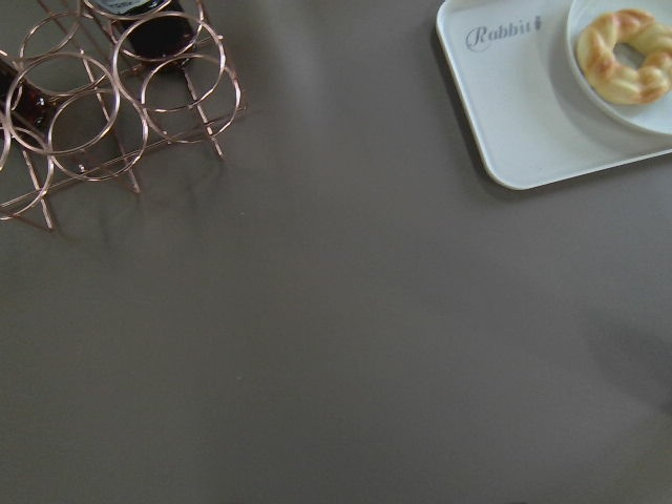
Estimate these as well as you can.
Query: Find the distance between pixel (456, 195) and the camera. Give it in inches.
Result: 19.6in
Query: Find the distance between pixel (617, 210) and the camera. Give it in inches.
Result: 20.0in
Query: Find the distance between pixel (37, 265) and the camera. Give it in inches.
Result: 17.9in
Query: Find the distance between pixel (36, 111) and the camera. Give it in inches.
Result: 18.7in
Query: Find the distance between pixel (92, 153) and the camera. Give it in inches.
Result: 19.0in
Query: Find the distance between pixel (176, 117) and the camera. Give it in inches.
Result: 19.6in
